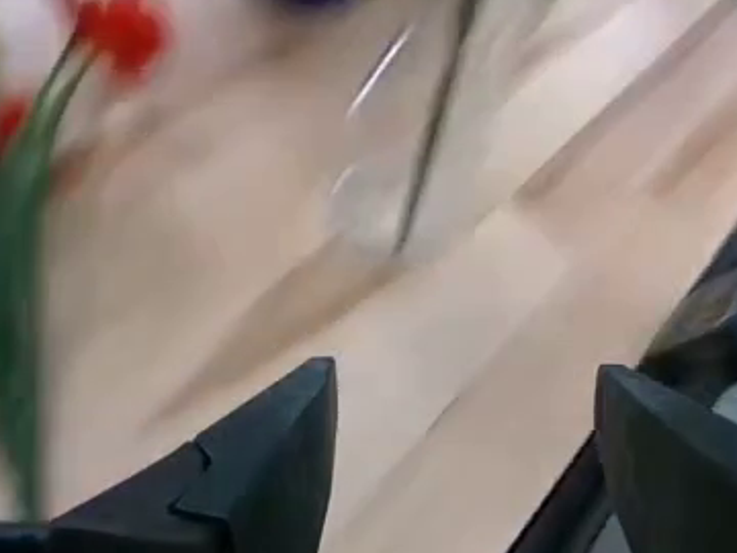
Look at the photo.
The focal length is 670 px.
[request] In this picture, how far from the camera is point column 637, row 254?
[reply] About 32 cm
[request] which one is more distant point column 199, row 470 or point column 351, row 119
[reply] Point column 351, row 119
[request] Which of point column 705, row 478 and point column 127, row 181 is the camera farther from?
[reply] Point column 127, row 181
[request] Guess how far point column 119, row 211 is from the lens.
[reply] About 26 cm
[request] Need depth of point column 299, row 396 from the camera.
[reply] About 9 cm
